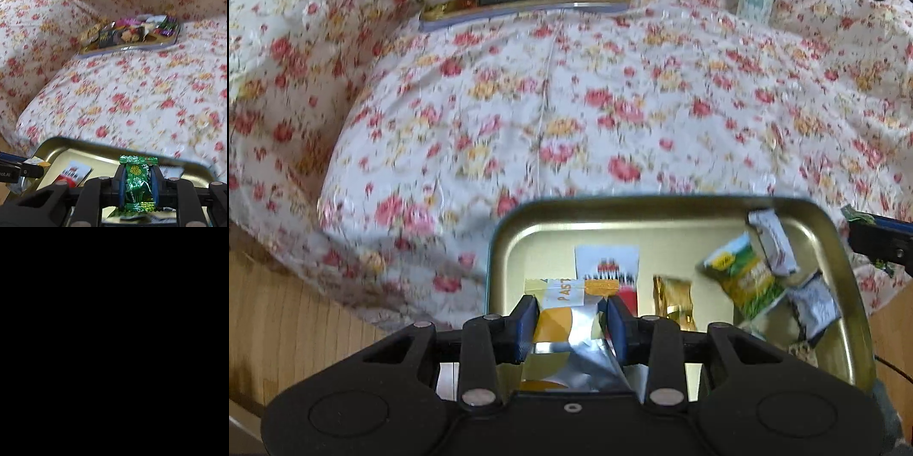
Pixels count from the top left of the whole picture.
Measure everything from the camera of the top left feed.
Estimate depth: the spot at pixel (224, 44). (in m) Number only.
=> 0.414
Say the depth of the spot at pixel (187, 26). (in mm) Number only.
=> 563
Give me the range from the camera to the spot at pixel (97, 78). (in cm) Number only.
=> 49.8
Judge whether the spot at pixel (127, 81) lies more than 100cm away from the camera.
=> Nope
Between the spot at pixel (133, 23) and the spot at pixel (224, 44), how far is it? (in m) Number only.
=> 0.289
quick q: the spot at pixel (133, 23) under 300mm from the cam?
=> Nope
